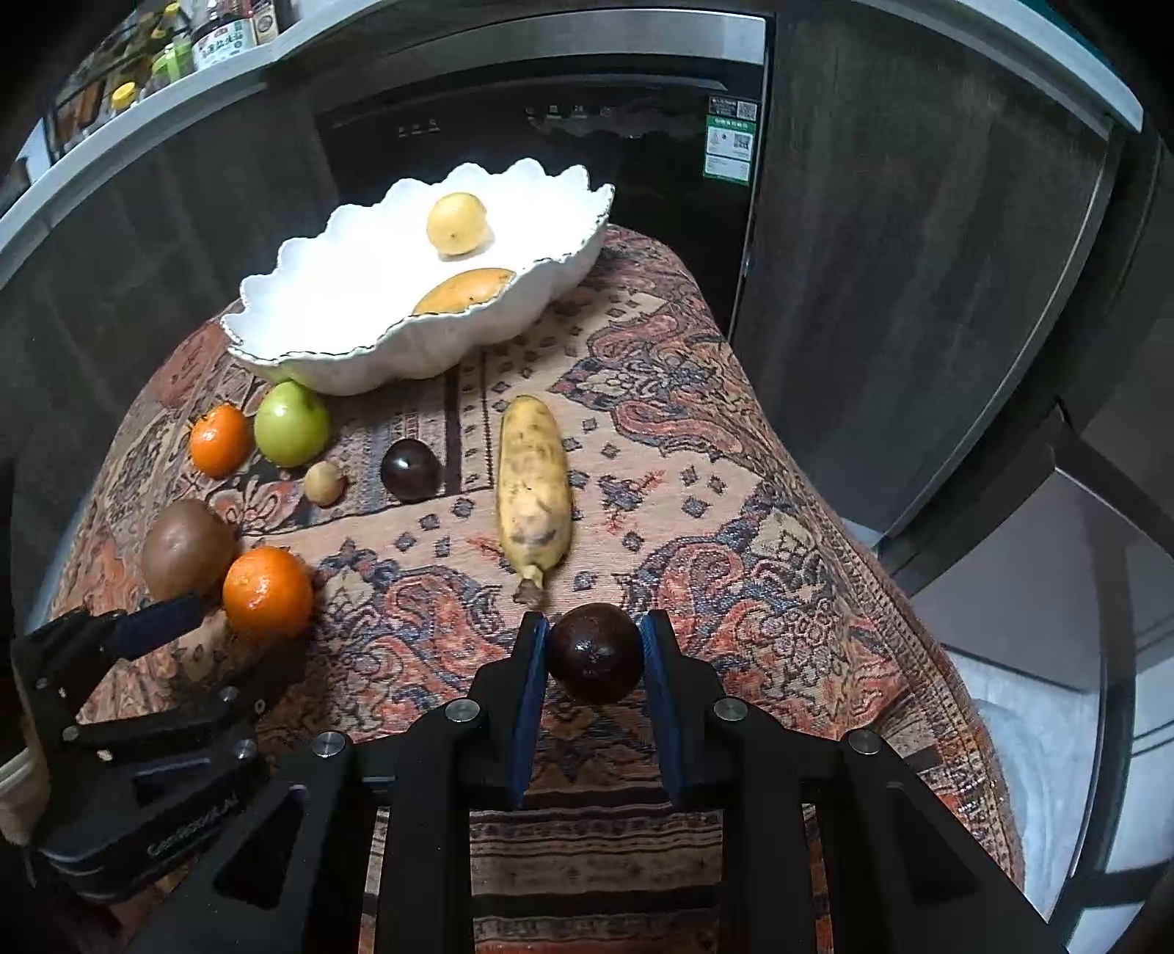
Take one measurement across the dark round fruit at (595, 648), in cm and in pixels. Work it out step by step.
Actual span ≈ 2.7 cm
Edges: (595, 602), (595, 704)
Apparent span = 704 - 602 = 102 px
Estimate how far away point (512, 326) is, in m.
0.22
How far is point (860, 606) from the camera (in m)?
0.18
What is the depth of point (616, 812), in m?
0.13
